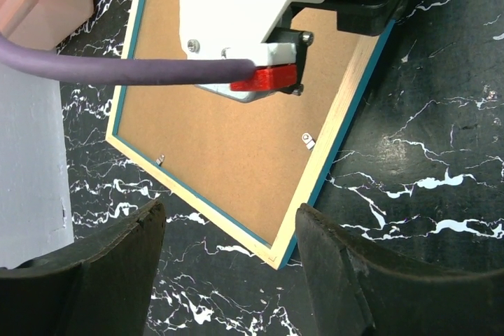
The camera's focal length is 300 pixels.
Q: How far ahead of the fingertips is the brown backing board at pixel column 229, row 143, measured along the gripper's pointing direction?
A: Around 0.154 metres.
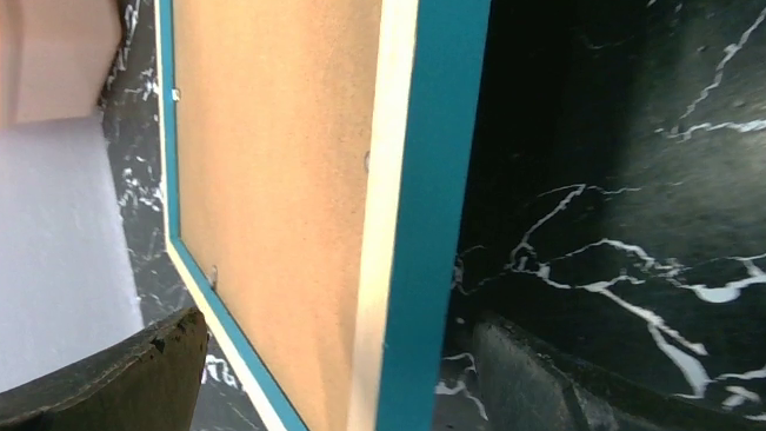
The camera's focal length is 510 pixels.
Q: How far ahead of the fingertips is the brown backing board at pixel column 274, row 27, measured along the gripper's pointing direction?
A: Around 0.116 metres.
